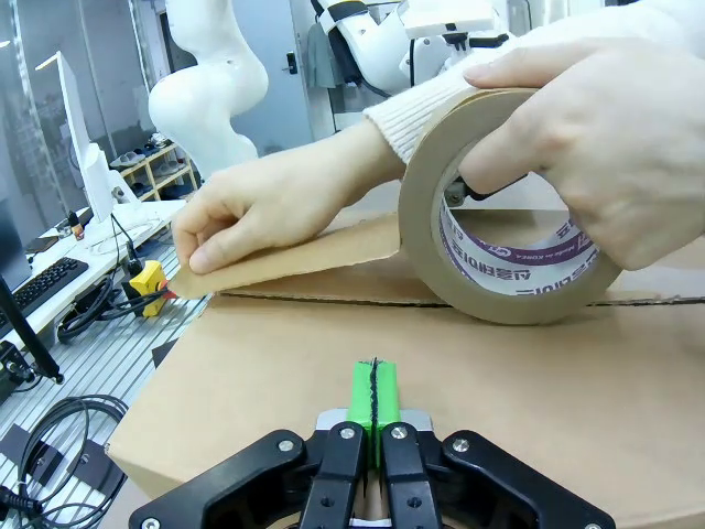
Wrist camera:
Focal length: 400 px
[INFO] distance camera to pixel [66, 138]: 225.0 cm.
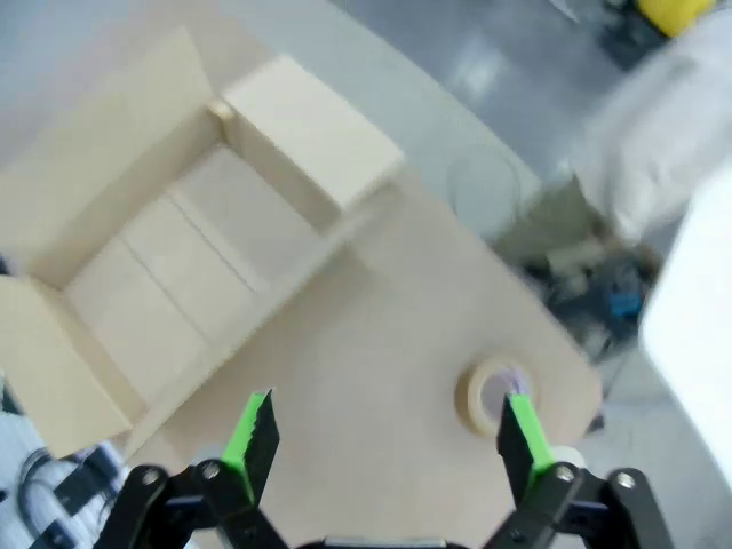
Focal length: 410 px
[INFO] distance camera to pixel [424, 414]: 54.6 cm.
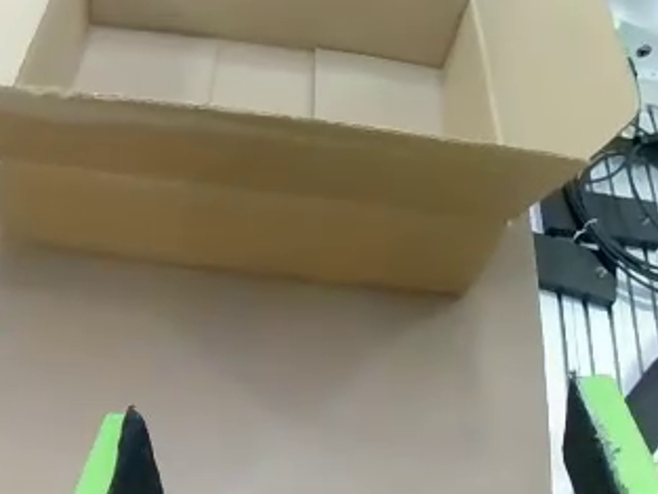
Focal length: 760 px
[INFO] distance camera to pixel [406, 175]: 43.5 cm.
